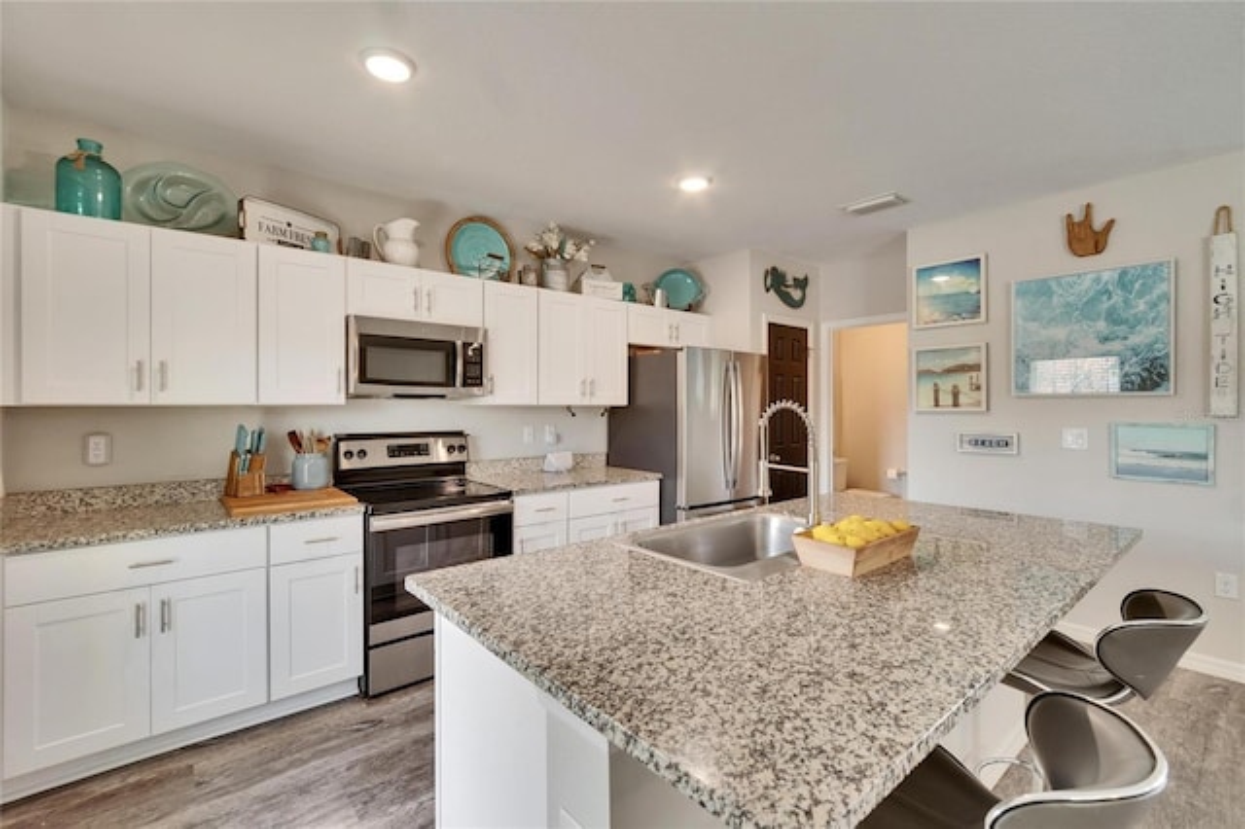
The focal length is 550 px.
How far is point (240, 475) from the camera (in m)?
2.488
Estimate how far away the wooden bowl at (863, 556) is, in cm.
142.5
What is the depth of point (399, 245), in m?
2.877
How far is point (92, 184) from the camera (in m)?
2.102
